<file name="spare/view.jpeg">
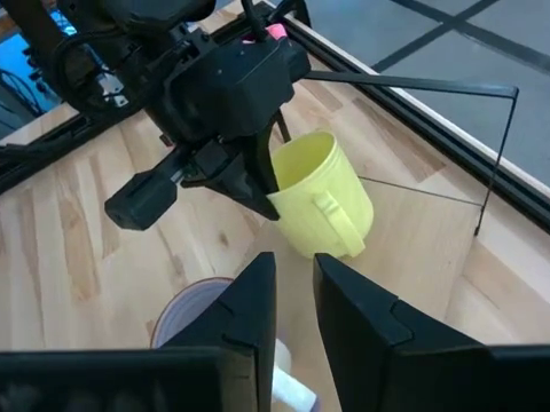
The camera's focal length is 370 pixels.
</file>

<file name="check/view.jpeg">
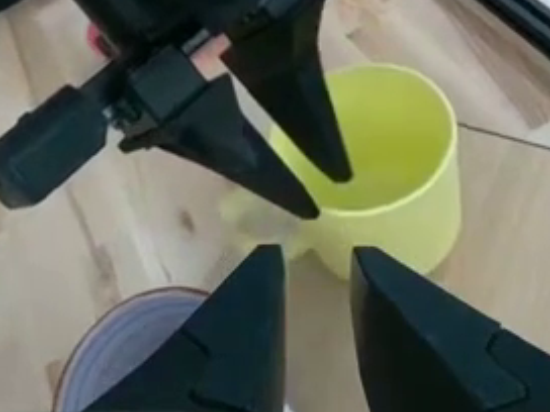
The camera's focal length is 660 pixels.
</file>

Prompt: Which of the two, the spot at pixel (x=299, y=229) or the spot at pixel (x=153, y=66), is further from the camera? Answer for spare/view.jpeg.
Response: spot at pixel (x=299, y=229)

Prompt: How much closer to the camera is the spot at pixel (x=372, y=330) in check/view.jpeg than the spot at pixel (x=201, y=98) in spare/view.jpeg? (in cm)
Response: 13.1

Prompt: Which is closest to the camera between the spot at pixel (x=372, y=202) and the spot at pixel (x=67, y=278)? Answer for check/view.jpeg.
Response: spot at pixel (x=372, y=202)

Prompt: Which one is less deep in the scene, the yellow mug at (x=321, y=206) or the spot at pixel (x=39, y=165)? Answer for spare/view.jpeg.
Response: yellow mug at (x=321, y=206)

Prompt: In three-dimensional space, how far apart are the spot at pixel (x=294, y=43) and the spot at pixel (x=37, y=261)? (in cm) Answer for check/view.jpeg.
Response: 32.4

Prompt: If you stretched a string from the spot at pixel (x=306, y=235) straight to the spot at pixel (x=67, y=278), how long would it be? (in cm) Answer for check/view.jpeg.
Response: 21.0

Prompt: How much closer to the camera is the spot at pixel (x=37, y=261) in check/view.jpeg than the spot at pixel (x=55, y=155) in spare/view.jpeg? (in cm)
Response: 18.7

